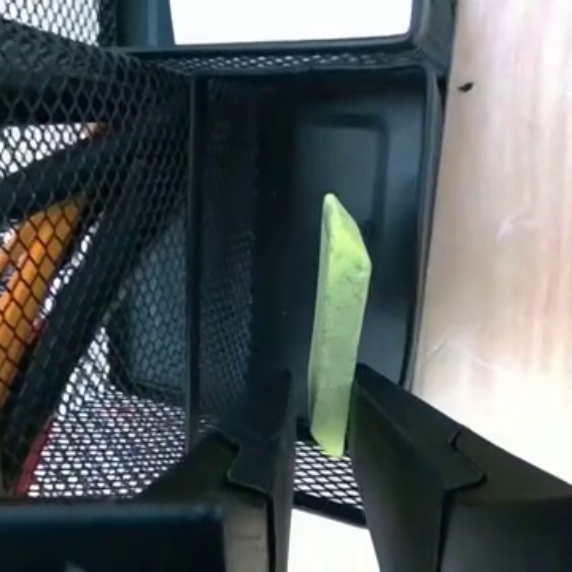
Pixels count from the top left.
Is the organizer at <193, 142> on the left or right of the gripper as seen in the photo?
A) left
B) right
A
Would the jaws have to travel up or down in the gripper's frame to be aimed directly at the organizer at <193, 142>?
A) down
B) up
B
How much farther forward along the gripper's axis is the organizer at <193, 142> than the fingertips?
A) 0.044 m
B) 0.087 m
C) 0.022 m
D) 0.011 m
A
